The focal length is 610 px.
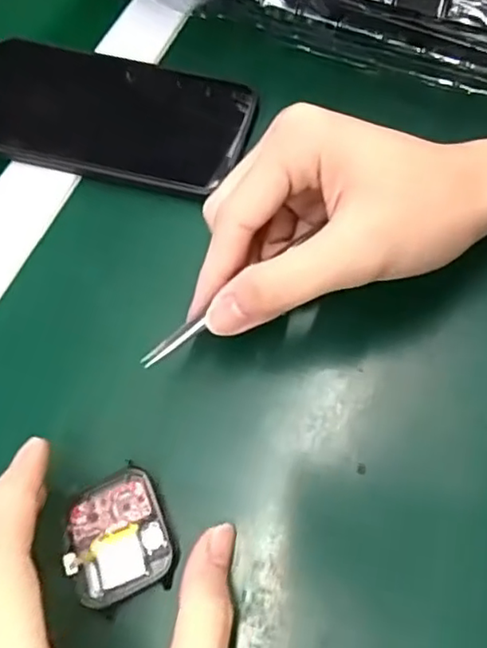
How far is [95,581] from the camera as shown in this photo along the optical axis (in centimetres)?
25.8

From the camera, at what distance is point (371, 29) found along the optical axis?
0.311 metres

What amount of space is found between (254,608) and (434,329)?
152mm

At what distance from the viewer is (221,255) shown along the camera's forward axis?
9.94 inches

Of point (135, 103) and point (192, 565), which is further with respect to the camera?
point (135, 103)

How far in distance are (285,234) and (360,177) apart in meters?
0.056

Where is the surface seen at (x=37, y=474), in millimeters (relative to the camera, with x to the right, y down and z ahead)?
(-71, 50, 234)

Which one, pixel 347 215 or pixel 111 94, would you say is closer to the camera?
pixel 347 215

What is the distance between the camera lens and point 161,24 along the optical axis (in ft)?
1.450

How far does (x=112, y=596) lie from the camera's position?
256 millimetres

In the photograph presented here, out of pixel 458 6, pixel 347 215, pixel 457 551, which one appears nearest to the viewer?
pixel 347 215

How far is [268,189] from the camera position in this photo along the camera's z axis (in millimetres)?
238

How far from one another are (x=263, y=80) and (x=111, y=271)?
15.7 cm

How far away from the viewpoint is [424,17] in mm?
283

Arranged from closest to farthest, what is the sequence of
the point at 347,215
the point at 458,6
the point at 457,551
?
the point at 347,215
the point at 458,6
the point at 457,551

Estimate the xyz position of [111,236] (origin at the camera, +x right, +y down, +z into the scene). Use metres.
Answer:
(-0.070, -0.049, 0.334)

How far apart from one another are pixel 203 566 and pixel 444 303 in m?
0.165

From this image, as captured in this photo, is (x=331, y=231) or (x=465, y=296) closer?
(x=331, y=231)

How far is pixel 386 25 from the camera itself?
0.996 feet

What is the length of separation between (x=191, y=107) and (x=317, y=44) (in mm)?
85

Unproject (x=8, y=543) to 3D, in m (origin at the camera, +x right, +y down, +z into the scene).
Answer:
(-0.072, 0.066, 0.214)

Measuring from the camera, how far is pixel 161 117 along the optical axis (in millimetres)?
340
